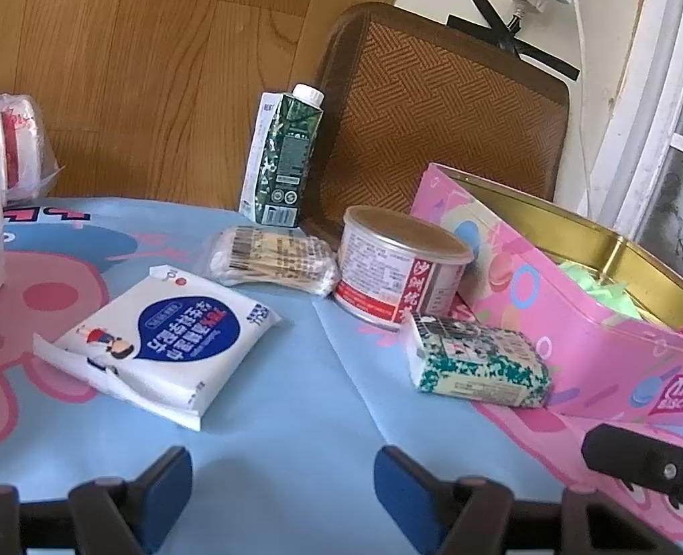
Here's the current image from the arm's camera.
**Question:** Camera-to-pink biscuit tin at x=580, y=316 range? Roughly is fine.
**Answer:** Approximately 252 mm.

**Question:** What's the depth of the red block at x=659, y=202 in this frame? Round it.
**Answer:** The camera can't see the red block from here.

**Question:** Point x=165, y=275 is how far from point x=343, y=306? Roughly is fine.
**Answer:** Approximately 112 mm.

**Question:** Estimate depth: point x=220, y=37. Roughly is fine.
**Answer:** Approximately 423 mm.

